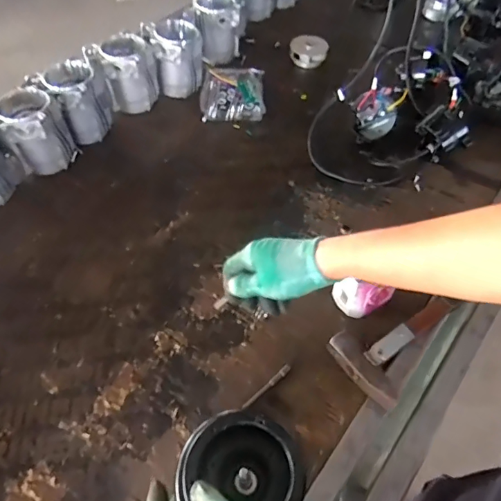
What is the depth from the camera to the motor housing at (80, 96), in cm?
94.4
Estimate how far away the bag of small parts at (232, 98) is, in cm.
105.5
